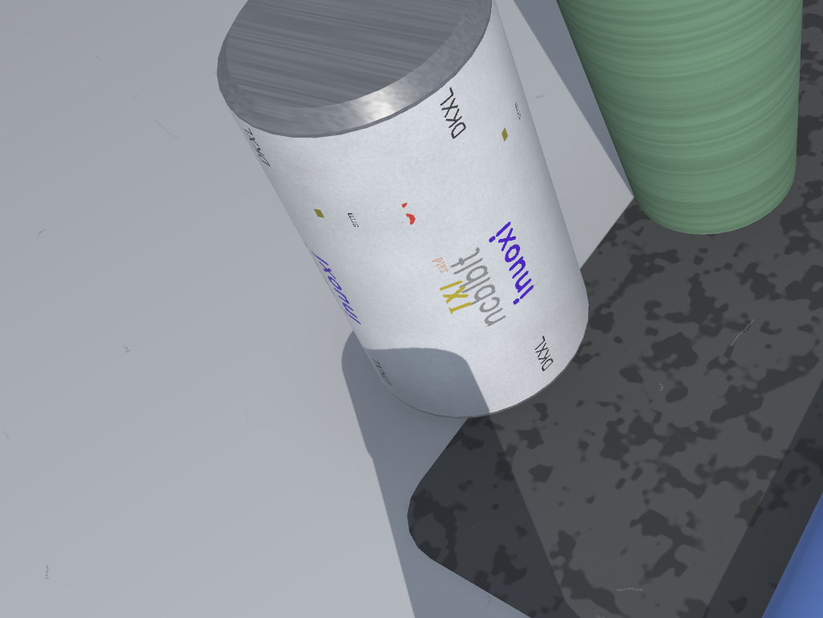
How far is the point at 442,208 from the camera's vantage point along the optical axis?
293mm

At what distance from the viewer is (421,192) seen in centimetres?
28.7

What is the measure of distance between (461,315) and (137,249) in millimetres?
169

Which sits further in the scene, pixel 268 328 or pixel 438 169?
pixel 268 328

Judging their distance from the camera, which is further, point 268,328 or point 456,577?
point 268,328

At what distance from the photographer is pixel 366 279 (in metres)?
0.313

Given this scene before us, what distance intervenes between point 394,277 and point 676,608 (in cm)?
10.5

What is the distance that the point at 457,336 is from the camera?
327 mm

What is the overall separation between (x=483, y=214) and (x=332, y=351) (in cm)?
10.7

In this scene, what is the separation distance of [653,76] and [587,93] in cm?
10.7

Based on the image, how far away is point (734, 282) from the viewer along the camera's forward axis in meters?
0.363

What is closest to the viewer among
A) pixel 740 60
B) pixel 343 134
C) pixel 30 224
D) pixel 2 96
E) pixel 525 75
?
pixel 343 134

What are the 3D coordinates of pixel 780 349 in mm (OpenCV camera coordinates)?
(100, 11, 345)

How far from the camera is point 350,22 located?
0.938 feet

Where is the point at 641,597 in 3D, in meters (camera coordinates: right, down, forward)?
(0.057, 0.071, 0.314)

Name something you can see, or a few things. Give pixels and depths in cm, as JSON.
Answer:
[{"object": "can", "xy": [415, 190], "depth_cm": 28.7}]

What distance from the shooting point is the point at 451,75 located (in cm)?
27.1

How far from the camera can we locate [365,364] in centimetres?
38.6
